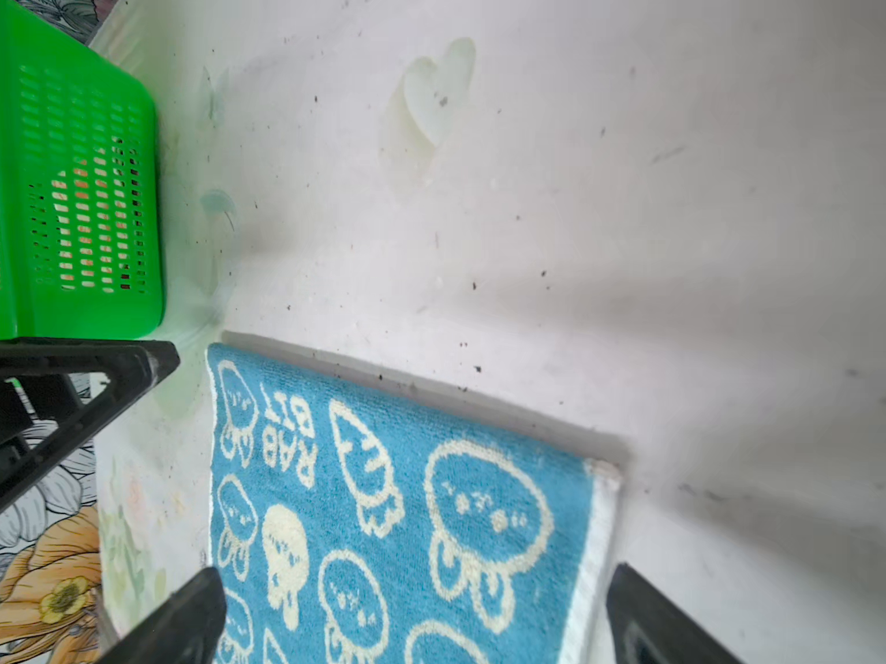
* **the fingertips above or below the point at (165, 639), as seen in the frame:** above
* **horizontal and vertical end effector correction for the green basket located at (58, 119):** left 23.4 centimetres, up 10.9 centimetres
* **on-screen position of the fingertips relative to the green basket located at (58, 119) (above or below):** below
